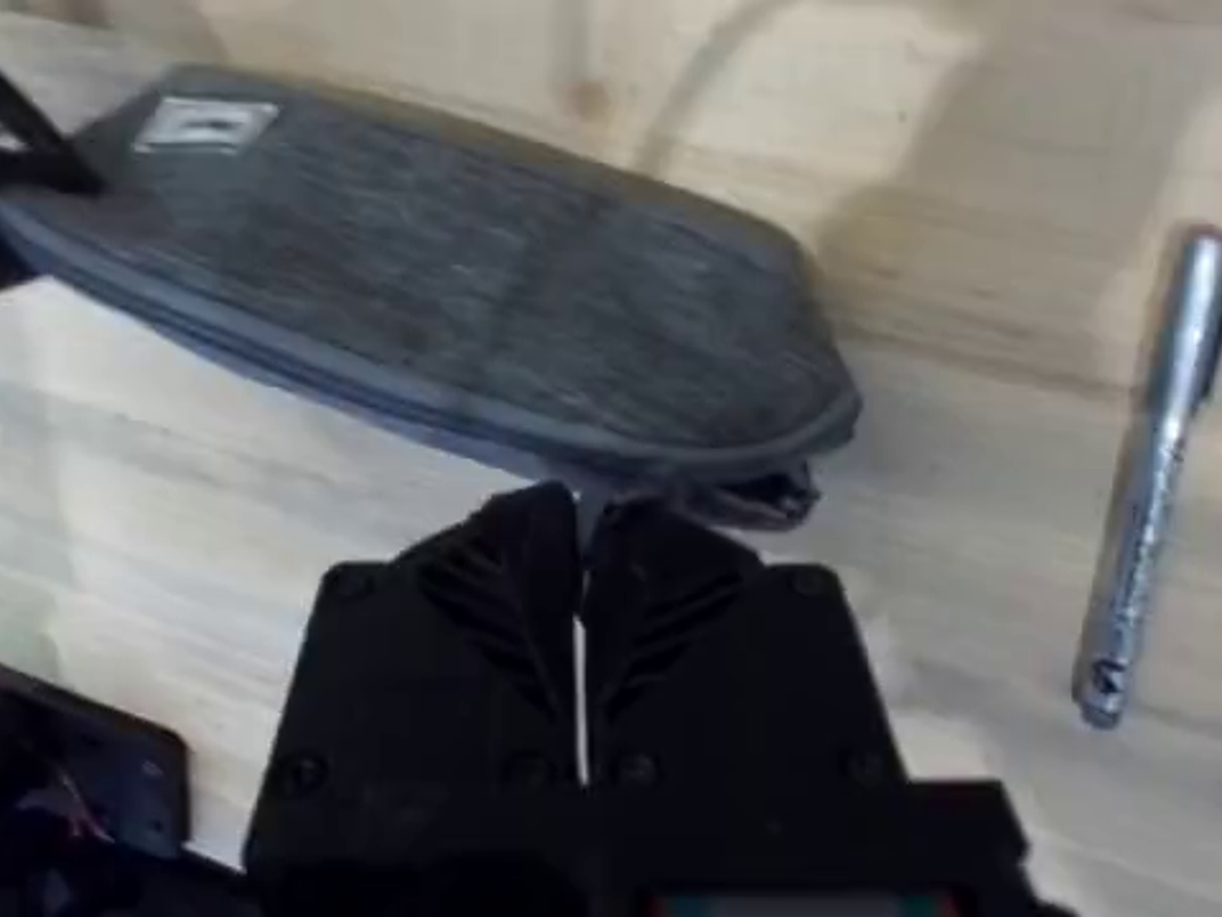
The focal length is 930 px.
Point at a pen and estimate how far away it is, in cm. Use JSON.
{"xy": [1154, 472], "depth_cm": 24.3}
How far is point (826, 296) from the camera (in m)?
0.261
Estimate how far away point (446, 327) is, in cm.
21.5
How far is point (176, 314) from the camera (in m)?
0.218
